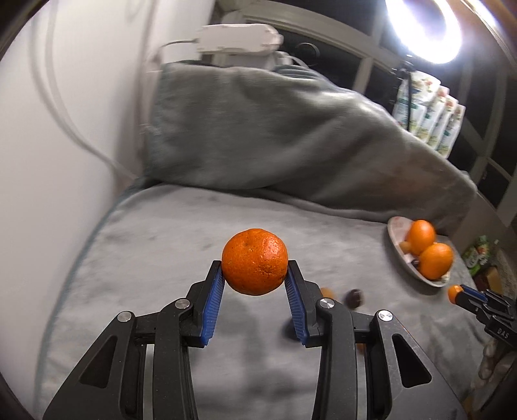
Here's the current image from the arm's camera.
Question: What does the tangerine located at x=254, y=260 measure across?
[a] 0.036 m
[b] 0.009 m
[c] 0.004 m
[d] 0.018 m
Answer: [a] 0.036 m

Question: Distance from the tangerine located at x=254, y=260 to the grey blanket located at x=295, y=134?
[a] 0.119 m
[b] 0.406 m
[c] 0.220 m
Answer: [c] 0.220 m

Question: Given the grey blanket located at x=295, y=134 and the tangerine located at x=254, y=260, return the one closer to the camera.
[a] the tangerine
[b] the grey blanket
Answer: [a] the tangerine

